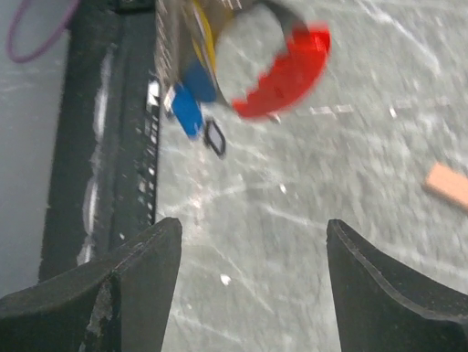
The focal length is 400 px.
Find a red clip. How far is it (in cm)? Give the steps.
Pixel: (286, 82)
Opposite edges: (274, 63), (307, 92)
Size in pixels = sqrt((307 - 274)^2 + (92 - 63)^2) = 44 px
Real size: about 2.7 cm
Distance = focal length * real size / size in pixels = 400 * 2.7 / 44 = 24.5 cm
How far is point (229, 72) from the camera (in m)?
0.457
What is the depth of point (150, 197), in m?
0.419
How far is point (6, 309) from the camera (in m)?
0.067
